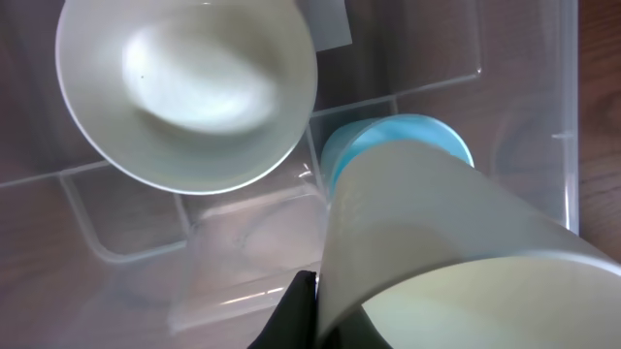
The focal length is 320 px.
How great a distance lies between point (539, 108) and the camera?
0.258 meters

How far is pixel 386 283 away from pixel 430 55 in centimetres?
21.7

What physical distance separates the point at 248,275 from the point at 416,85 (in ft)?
0.655

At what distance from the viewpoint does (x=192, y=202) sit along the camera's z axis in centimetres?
23.4

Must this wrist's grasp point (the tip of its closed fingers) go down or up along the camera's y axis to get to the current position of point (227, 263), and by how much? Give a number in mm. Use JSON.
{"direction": "down", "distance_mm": 37}

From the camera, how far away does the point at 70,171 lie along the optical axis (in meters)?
0.217

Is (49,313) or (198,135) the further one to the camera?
(49,313)

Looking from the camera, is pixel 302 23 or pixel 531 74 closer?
pixel 302 23

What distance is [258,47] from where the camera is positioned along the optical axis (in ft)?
0.648

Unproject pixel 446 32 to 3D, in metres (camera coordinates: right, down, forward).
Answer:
(0.099, -0.105, 0.232)

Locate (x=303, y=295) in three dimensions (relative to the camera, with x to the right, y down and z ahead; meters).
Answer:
(-0.003, 0.030, 0.079)

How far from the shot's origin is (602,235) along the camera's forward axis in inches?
11.86

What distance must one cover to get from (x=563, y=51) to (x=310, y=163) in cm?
22.1

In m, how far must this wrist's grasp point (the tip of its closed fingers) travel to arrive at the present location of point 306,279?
0.009

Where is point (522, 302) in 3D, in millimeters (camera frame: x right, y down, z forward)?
(67, 41, 100)

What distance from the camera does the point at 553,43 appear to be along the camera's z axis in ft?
0.807

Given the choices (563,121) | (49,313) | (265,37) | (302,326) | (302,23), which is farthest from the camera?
(563,121)

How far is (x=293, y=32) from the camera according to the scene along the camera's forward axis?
163mm

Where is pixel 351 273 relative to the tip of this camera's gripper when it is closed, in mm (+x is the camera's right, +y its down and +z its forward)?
(10, -11, -24)

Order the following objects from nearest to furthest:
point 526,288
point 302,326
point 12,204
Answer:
point 302,326, point 526,288, point 12,204

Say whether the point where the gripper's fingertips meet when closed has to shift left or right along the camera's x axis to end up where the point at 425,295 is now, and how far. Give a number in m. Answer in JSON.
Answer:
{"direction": "right", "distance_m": 0.044}

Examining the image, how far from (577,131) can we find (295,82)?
0.255 meters

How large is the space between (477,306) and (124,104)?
0.661ft

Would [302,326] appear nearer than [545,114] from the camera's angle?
Yes

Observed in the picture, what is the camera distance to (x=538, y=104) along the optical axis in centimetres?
25.7

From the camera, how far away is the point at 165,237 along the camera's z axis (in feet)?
0.780
